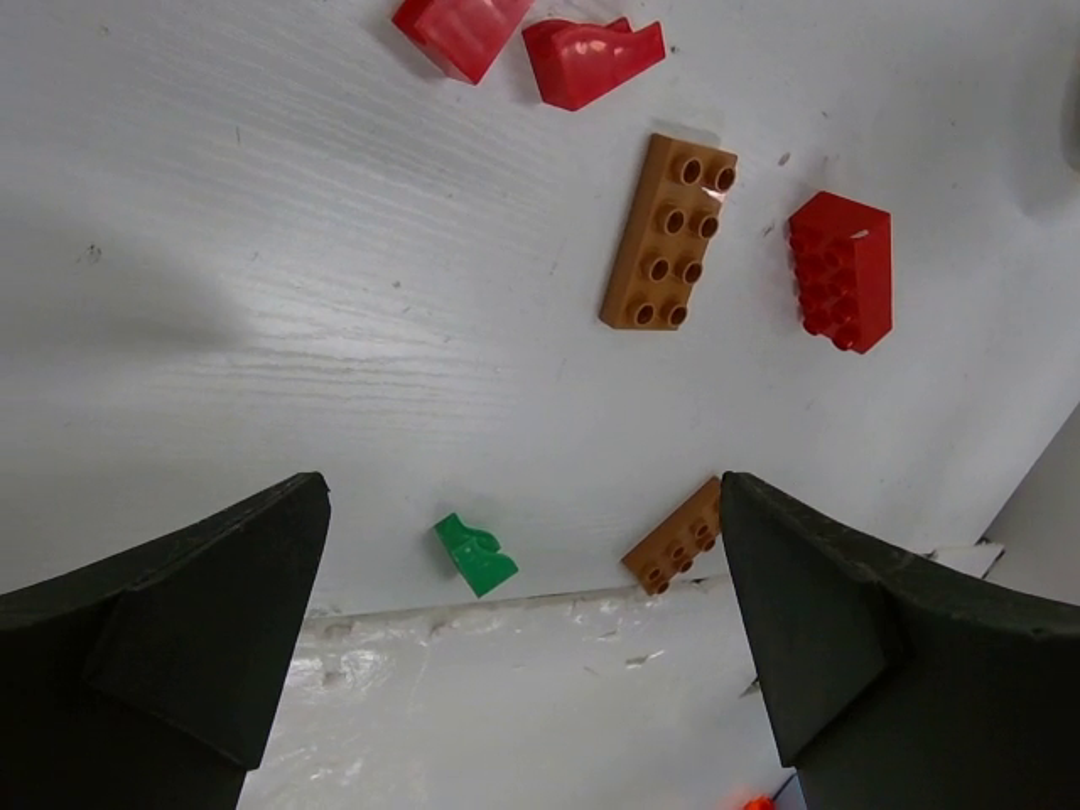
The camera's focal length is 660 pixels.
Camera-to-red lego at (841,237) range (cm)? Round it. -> 24 centimetres
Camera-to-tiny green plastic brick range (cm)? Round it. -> 24 centimetres
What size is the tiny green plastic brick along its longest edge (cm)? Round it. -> 3 centimetres
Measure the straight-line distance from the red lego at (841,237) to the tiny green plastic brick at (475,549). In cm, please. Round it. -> 18 centimetres
